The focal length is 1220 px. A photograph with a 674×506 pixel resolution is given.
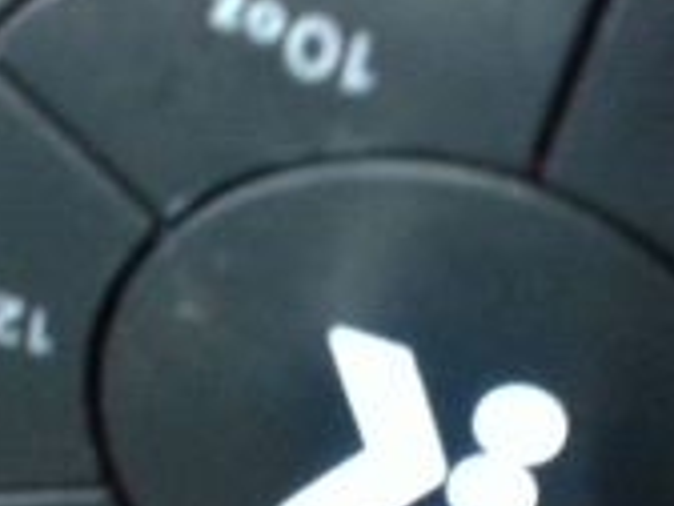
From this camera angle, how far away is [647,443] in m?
0.07

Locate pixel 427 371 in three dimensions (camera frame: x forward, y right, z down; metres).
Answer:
(0.067, 0.005, 0.006)

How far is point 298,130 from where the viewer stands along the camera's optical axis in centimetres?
6.1

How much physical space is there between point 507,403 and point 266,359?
14 millimetres

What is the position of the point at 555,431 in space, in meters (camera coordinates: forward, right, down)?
(0.067, 0.012, 0.010)

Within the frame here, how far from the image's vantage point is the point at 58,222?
6.7 cm

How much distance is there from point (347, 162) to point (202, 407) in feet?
0.06

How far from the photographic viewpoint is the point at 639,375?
63 mm

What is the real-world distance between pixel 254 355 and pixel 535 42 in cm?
2.5

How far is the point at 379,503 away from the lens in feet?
0.24

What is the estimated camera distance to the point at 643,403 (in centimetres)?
6.4

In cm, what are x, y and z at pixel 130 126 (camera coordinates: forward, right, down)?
(6.3, -1.1, -0.6)

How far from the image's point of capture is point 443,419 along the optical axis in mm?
68

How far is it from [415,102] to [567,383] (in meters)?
0.02

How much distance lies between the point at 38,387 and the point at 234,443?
0.01 metres

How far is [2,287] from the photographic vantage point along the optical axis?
71 millimetres

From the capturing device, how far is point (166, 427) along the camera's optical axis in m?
0.07
